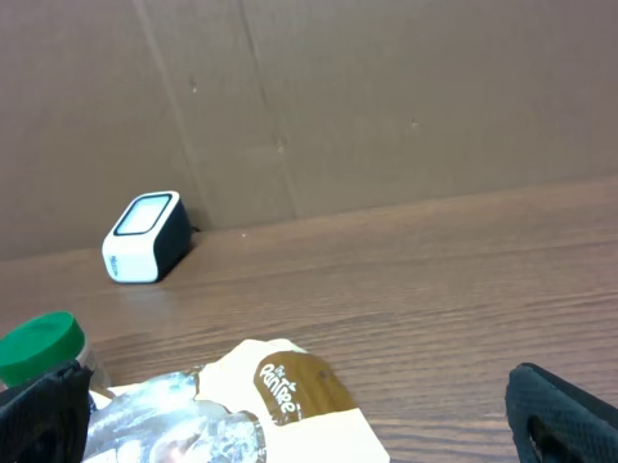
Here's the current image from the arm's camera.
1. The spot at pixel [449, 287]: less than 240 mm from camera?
No
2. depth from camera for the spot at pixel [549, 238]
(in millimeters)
Depth: 452 mm.
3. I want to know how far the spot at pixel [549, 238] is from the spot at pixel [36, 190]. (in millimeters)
About 797 mm apart.
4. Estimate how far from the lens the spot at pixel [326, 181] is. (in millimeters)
Maybe 624 mm.
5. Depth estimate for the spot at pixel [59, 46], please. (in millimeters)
Roughly 602 mm.
